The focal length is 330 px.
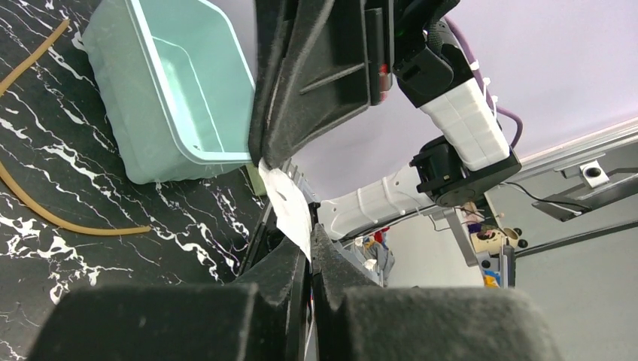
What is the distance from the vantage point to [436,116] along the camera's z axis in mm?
350

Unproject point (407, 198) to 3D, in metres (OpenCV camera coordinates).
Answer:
(0.146, 0.024, 0.504)

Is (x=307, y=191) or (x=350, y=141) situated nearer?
(x=350, y=141)

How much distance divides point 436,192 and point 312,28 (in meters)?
0.38

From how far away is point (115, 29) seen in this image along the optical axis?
0.42 meters

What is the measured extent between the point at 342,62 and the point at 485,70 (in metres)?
0.63

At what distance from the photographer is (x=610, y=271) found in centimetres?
224.9

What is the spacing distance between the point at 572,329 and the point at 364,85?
2.84m

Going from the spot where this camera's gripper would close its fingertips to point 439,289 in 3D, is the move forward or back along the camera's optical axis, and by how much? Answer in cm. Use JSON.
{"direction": "back", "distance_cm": 11.5}

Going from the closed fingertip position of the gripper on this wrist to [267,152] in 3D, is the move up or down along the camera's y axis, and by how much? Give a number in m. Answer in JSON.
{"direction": "up", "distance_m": 0.030}

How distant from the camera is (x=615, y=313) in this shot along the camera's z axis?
210.8 centimetres

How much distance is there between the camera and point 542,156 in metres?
0.76

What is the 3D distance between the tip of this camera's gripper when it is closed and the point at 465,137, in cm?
31.0

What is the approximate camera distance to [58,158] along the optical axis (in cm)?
38.6

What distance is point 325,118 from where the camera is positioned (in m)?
0.17

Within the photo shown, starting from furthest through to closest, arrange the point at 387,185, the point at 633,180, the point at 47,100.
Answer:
the point at 633,180, the point at 387,185, the point at 47,100

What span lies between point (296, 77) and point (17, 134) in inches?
15.43

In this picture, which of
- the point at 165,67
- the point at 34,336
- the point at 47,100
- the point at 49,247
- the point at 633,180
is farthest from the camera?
the point at 633,180

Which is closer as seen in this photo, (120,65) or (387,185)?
(120,65)

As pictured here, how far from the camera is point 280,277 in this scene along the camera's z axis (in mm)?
81

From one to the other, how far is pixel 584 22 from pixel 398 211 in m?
0.51

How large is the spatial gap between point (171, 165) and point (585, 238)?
303.4 centimetres

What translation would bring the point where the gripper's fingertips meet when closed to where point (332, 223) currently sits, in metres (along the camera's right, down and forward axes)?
(0.037, 0.052, 0.421)

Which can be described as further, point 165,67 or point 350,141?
point 350,141

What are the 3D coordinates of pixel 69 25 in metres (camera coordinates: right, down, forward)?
(-0.355, -0.231, 0.468)

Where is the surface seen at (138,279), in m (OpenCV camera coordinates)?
(-0.224, 0.123, 0.414)

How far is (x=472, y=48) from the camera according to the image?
647 millimetres
